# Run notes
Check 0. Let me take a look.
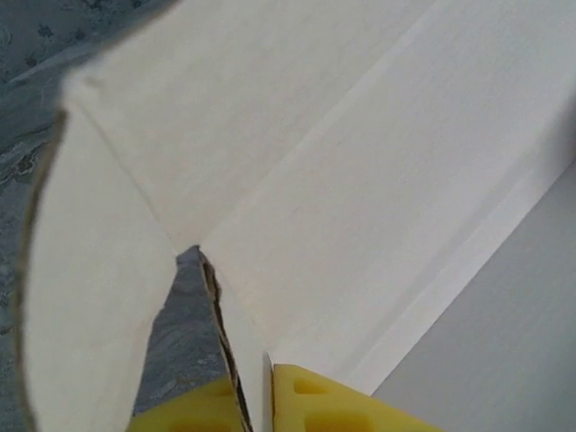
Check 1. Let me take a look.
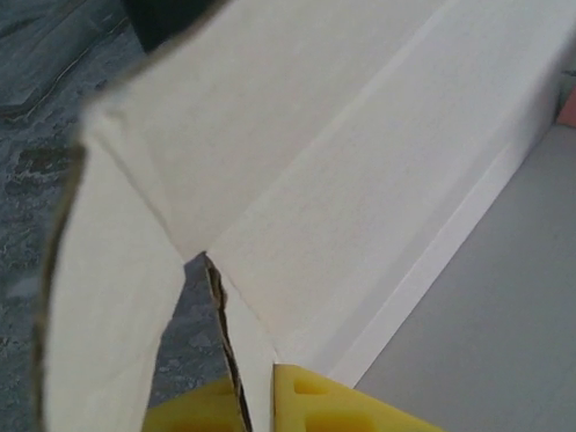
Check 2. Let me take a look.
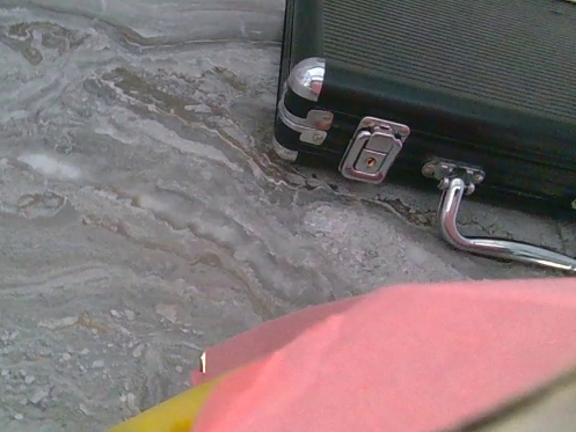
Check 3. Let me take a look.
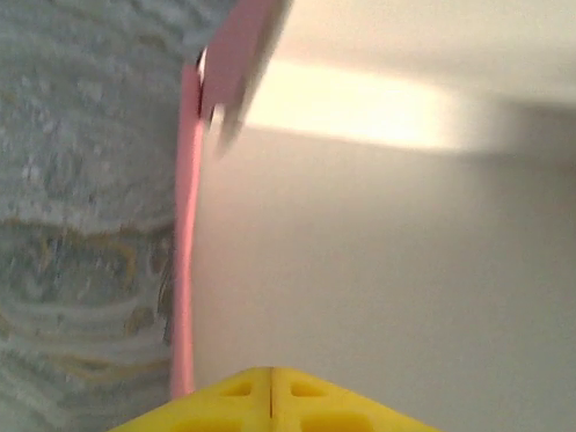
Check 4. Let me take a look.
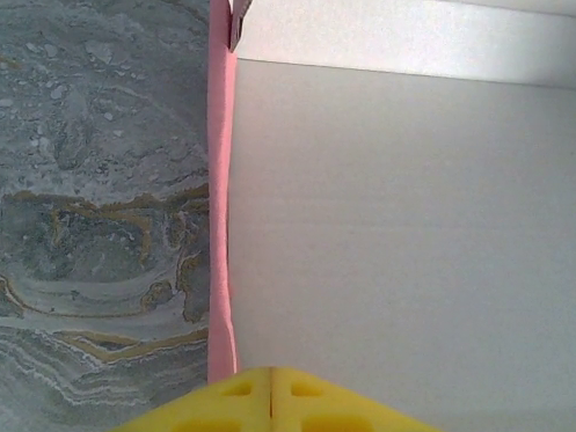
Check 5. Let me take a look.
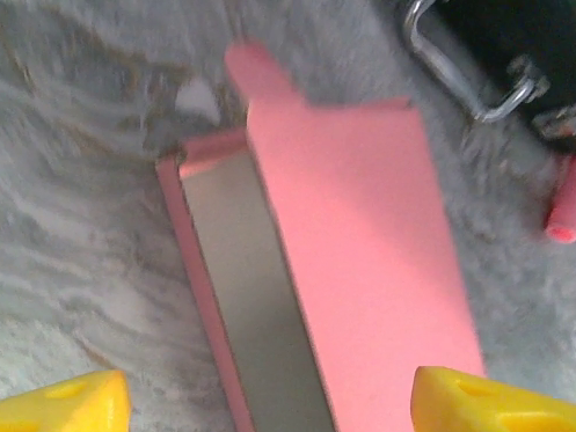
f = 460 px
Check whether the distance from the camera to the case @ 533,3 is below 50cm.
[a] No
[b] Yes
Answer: [b]
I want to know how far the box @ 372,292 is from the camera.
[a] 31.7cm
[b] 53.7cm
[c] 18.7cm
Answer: [c]
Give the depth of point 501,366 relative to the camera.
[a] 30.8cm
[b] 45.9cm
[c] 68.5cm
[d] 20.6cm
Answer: [a]
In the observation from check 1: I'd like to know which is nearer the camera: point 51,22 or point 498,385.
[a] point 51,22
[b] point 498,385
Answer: [b]
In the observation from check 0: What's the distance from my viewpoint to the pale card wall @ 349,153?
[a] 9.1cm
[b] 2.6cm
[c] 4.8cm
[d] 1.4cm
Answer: [a]
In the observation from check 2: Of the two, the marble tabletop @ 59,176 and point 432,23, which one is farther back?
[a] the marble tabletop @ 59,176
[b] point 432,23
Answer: [b]
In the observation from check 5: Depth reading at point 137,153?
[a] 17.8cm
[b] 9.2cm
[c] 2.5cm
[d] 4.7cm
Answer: [a]
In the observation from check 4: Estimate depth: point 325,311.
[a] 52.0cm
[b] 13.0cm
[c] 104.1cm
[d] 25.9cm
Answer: [b]
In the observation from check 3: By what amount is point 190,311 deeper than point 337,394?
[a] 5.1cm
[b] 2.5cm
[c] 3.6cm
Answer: [a]
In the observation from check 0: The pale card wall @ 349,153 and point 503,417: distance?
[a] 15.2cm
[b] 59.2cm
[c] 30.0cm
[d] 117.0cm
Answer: [a]
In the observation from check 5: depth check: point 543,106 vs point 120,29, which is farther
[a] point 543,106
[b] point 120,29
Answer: [a]
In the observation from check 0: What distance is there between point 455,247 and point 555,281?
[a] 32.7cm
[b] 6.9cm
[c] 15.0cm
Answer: [b]
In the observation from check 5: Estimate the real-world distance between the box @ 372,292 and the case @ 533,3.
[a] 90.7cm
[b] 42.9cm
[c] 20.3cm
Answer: [c]
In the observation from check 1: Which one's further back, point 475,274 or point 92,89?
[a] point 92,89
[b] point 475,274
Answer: [a]
